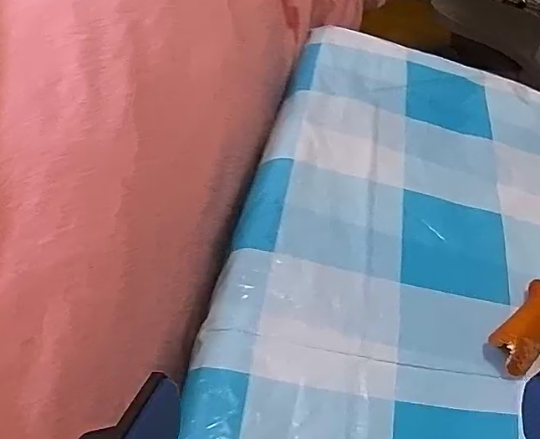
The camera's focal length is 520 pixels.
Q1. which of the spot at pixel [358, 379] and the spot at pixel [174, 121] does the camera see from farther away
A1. spot at pixel [174, 121]

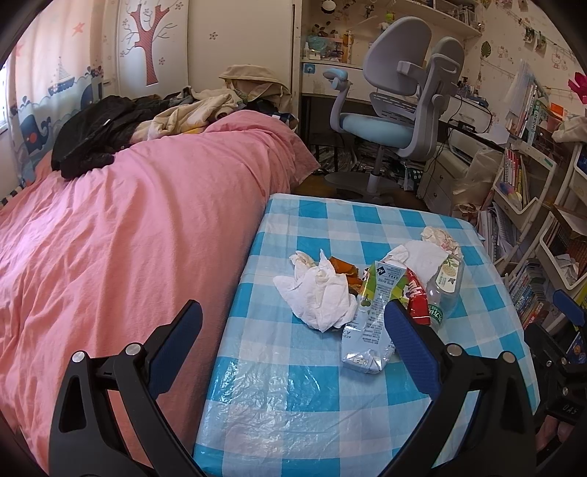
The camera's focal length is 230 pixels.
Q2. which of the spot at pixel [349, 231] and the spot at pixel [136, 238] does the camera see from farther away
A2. spot at pixel [349, 231]

